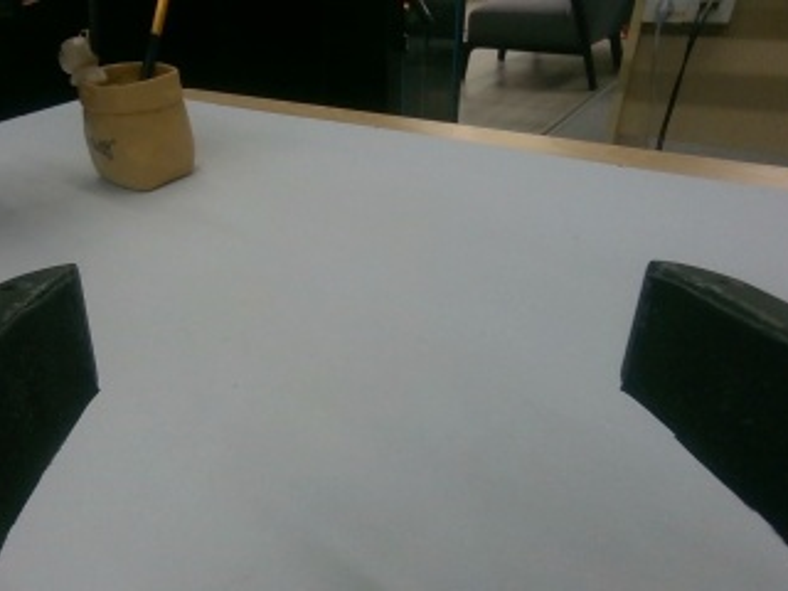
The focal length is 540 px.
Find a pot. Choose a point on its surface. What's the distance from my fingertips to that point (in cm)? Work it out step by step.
Where the fingertips would meet: pixel (361, 326), depth ≈ 11.2 cm
Pot: pixel (139, 124), depth ≈ 37.2 cm
Ahead = object depth - fingertip depth = 37.2 - 11.2 = 26.0 cm
Right of the fingertips ≈ -13.5 cm
Down from the fingertips ≈ -12.6 cm
Distance = √(ahead² + right² + down²) = √(26.0² + (-13.5)² + (-12.6)²) = 31.9 cm
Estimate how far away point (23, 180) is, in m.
0.44
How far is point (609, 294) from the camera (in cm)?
25.1
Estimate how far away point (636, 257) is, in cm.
27.5
